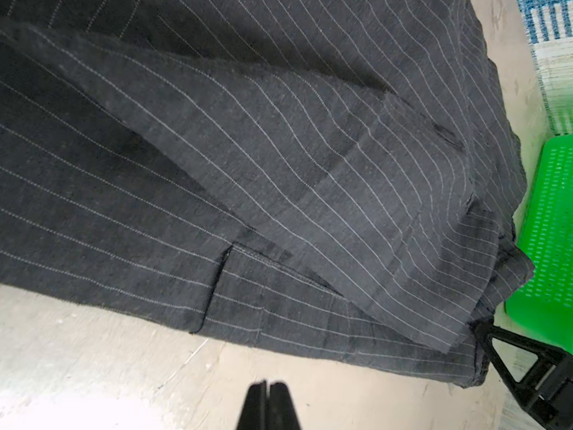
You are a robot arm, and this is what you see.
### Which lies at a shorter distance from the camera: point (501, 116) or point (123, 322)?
Point (123, 322)

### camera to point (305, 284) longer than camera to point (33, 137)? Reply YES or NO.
YES

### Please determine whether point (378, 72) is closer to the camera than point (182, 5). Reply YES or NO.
NO

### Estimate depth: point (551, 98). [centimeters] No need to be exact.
Approximately 68 centimetres

